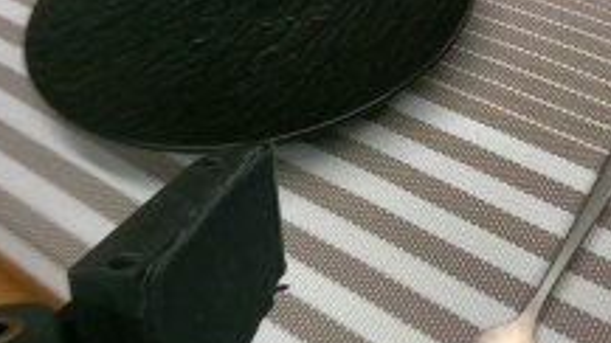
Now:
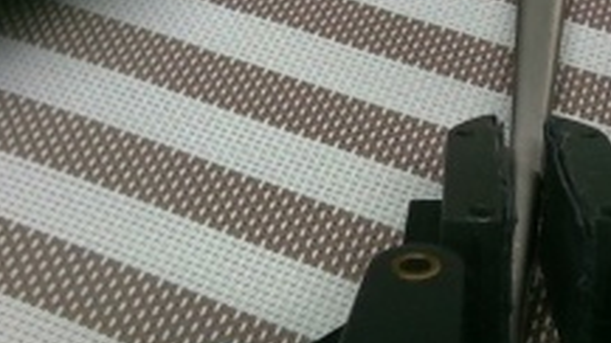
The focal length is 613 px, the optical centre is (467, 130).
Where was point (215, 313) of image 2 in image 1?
[431, 299]
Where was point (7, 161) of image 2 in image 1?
[338, 215]
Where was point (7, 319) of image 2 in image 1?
[338, 286]
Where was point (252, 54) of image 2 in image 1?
[454, 180]
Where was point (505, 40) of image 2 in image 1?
[585, 190]
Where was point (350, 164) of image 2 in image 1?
[499, 240]
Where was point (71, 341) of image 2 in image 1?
[366, 300]
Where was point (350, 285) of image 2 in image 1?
[494, 296]
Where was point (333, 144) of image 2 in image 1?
[491, 230]
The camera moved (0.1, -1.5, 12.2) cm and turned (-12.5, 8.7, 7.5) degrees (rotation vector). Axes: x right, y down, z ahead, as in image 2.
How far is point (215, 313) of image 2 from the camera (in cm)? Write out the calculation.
Match in image 1: (431, 299)
Lens distortion: small
Without the rotation = (431, 299) rotated by (12.5, -8.7, -7.5) degrees = (352, 172)
Shift in y = 172 - 313 = -141 px
Pixels from centre = 172 - 130 = 42 px
Depth = (focal length * move down - pixels from centre * move ahead) / shift = (613 * (-1.5) - 42 * 12.2) / (-141) = (-919.5 - 512.4) / (-141) = -1431.9 / (-141) = 10.2 cm
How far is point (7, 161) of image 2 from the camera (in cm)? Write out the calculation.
Match in image 1: (338, 215)
Lens distortion: too large to triangulate
Depth ~ 11.5 cm
